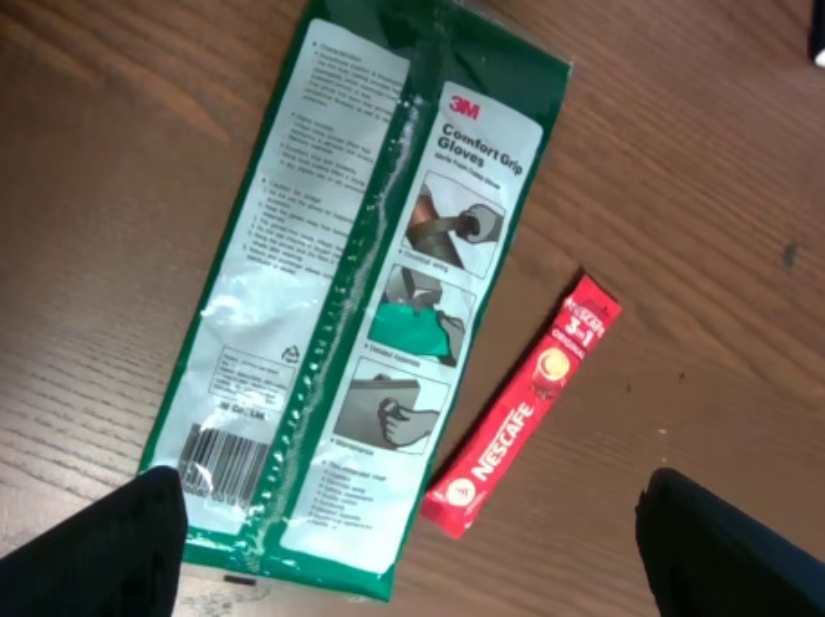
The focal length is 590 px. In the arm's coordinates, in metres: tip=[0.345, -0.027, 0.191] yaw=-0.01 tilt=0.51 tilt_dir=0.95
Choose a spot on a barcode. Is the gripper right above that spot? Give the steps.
Barcode: pixel (224, 457)
Where the gripper would land: (283, 347)
Error right in the image ≈ -0.027 m
Error up in the image ≈ -0.049 m
Image right, in the arm's axes = (cos(yaw), sin(yaw)) = (cos(-0.01), sin(-0.01)) = (1.000, -0.010)
Image up, in the arm's axes = (-sin(yaw), cos(yaw)) = (0.010, 1.000)
Move = error right * image right + error up * image up = -0.027 * (1.000, -0.010) + (-0.049) * (0.010, 1.000) = (-0.027, -0.049) m
Goal = tip + move = (0.345, -0.027) + (-0.027, -0.049) = (0.318, -0.076) m
Length of the move = sqrt((-0.027)^2 + (-0.049)^2) = 0.056 m
Lined up (within 0.02 m)? 0.056 >= 0.02, so no
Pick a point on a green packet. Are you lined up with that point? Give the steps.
Green packet: pixel (408, 123)
Where the gripper would land: (283, 347)
Error right in the image ≈ 0.058 m
Error up in the image ≈ 0.108 m
Image right, in the arm's axes = (cos(yaw), sin(yaw)) = (cos(-0.01), sin(-0.01)) = (1.000, -0.010)
Image up, in the arm's axes = (-sin(yaw), cos(yaw)) = (0.010, 1.000)
Move = error right * image right + error up * image up = 0.058 * (1.000, -0.010) + 0.108 * (0.010, 1.000) = (0.059, 0.107) m
Goal = tip + move = (0.345, -0.027) + (0.059, 0.107) = (0.404, 0.080) m
Length of the move = sqrt(0.059^2 + 0.107^2) = 0.122 m
Lined up (within 0.02 m)? 0.122 >= 0.02, so no
